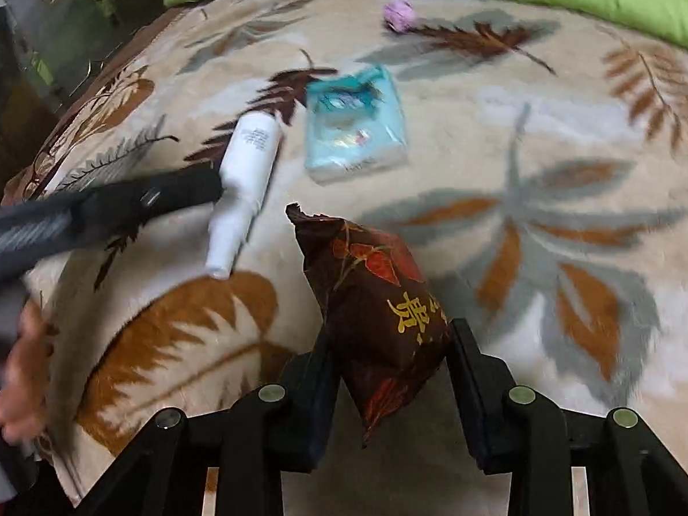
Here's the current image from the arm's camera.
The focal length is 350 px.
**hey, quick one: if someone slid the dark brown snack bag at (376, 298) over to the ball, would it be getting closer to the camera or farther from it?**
farther

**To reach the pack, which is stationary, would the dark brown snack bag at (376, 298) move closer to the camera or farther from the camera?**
farther

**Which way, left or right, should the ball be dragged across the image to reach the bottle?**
left

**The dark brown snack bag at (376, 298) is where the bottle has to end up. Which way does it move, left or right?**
right

